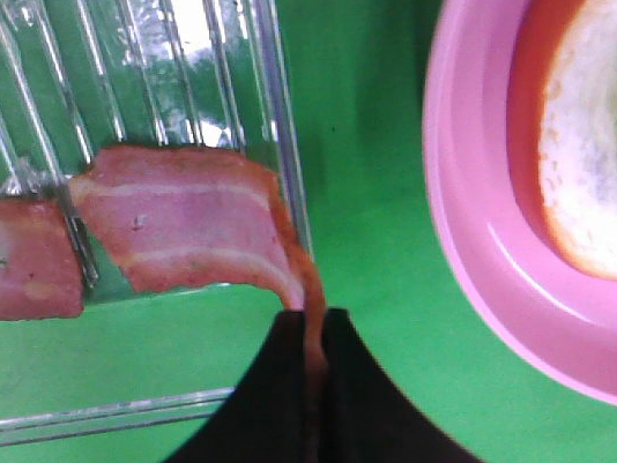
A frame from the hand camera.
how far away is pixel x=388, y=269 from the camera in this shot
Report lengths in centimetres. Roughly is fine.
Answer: 19
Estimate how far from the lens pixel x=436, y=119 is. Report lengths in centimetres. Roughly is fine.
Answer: 14
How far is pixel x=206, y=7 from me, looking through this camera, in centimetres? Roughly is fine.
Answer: 15
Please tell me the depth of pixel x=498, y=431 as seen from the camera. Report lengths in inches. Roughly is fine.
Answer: 9
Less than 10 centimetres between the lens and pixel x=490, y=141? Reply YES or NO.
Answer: NO
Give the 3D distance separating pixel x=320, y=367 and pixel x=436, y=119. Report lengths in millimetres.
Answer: 69
